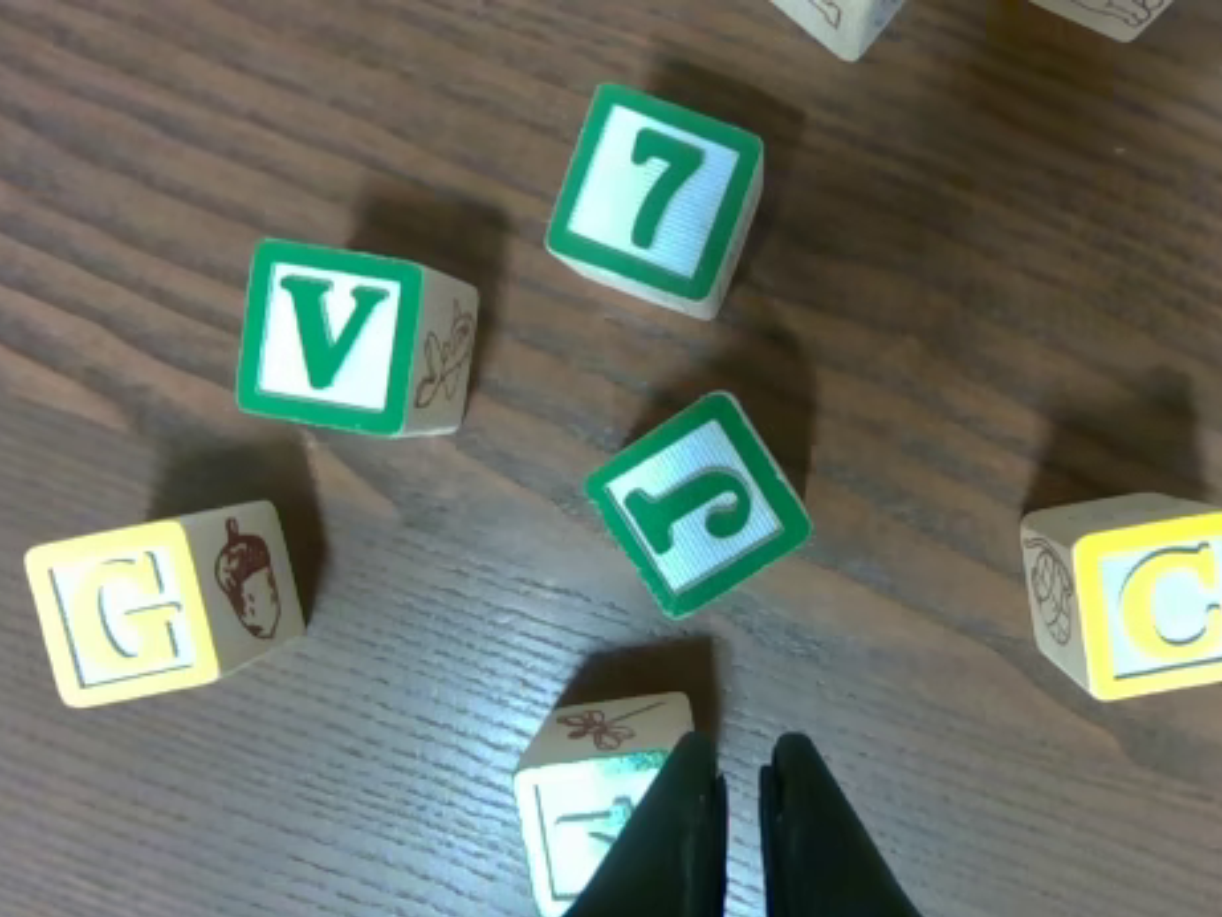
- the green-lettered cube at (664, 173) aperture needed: 3.2 centimeters
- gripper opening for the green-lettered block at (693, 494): 2.9 centimeters
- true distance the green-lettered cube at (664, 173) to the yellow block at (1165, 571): 10.9 centimeters
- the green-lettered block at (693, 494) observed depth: 14.8 centimeters
